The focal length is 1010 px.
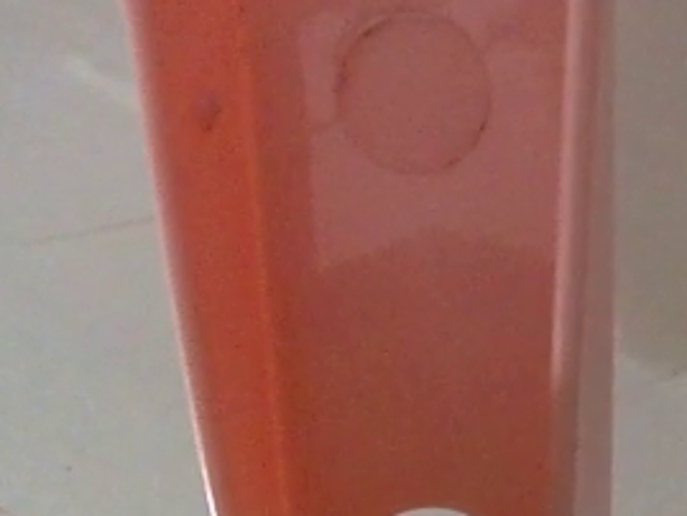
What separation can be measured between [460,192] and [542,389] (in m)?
0.015

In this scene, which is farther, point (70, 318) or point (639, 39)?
point (70, 318)

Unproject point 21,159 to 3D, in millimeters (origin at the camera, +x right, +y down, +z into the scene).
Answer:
(-41, -13, 133)

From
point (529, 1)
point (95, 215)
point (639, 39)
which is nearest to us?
point (529, 1)

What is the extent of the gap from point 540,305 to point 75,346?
3.56 inches

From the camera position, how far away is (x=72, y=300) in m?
0.140

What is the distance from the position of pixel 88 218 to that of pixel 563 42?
0.269ft

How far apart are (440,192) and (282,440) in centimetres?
2.0

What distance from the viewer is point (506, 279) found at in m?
0.068

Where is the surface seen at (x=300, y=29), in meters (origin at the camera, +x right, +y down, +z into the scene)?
(-0.003, -0.016, 0.071)

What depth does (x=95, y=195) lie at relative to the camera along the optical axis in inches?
5.18

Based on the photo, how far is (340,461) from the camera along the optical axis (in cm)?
7.0

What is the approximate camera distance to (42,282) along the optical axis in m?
0.140

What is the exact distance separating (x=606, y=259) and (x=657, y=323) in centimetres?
1.1

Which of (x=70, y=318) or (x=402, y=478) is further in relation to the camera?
(x=70, y=318)

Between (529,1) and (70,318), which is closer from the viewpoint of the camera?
(529,1)

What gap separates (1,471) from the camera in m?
0.157

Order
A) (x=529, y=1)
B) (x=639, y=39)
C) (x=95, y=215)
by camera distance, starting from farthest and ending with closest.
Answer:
(x=95, y=215) > (x=639, y=39) > (x=529, y=1)

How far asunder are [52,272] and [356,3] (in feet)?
0.267

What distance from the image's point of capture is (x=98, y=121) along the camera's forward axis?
12.7 centimetres

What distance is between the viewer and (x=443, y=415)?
2.69 inches

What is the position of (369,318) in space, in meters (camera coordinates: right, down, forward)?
(0.002, 0.004, 0.070)

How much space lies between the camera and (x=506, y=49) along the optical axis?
2.67 inches
